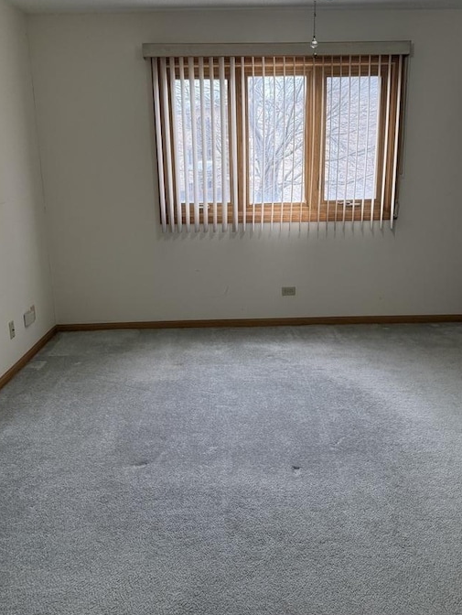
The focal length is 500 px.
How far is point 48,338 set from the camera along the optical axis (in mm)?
4081

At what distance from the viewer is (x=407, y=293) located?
168 inches

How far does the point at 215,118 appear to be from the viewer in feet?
12.4

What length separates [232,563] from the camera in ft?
5.97

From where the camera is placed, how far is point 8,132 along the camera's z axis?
3.38 m

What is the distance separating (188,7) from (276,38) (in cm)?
70

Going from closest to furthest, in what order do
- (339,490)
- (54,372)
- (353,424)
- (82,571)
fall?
(82,571) < (339,490) < (353,424) < (54,372)

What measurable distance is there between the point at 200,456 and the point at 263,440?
339 millimetres

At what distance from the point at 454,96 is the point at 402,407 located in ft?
8.41

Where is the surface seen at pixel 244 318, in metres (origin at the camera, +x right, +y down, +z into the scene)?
(0.12, 0.09, 4.31)

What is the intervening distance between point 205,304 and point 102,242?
0.99 metres

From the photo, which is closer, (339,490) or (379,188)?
(339,490)

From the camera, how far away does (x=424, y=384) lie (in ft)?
10.4

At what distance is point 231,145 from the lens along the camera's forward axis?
12.5ft

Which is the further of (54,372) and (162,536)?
(54,372)

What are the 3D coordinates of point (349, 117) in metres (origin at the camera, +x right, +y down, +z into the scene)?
(0.91, -1.47, 3.79)

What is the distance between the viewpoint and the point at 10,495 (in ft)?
7.28

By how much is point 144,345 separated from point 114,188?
50.6 inches

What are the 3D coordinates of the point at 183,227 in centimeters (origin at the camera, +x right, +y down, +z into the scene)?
(-39, -66, 407)

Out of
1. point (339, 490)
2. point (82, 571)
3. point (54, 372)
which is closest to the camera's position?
point (82, 571)

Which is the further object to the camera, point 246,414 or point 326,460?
point 246,414

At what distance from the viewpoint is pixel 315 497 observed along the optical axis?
2149 millimetres

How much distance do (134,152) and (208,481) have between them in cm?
269
